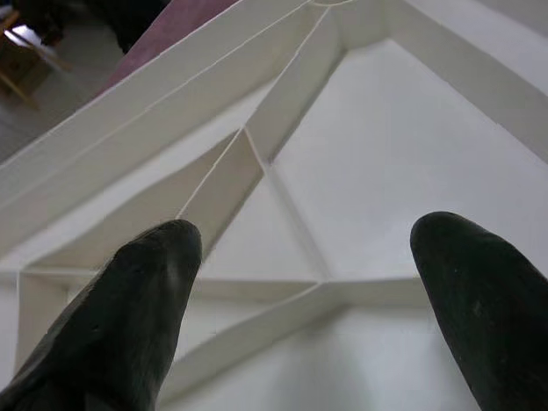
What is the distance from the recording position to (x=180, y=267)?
0.275 ft

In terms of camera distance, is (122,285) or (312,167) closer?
(122,285)

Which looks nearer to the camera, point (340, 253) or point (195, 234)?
point (195, 234)

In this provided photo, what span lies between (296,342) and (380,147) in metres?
0.096

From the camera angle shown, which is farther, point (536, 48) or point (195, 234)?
point (536, 48)

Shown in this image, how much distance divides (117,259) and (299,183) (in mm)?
118

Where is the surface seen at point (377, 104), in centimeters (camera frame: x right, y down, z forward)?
(5.4, -5.2, 18.5)

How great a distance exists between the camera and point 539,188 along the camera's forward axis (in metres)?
0.130

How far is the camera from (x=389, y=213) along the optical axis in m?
0.148

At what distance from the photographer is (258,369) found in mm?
136

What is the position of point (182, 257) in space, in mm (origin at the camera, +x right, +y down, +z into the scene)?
(-22, 13, 86)

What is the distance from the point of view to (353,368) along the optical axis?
0.123 m

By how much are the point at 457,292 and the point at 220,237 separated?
11.1cm

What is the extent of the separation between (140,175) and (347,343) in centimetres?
17.0

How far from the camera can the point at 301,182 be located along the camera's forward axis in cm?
17.8

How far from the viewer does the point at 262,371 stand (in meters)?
0.135

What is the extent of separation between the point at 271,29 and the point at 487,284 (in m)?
0.198

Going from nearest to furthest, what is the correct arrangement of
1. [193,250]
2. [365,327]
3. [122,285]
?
[122,285], [193,250], [365,327]

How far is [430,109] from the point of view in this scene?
170 millimetres

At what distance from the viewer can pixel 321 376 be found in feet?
0.414

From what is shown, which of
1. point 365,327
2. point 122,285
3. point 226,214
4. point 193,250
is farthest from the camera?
point 226,214

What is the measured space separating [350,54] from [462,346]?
7.13 inches

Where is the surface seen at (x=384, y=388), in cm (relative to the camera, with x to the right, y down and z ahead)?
(3.6, 6.0, 11.5)
